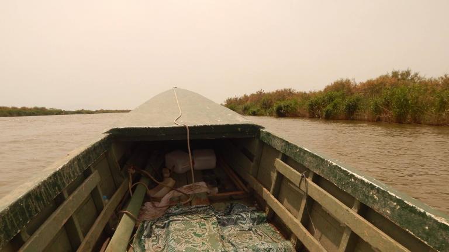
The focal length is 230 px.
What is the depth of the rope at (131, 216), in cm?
251.2
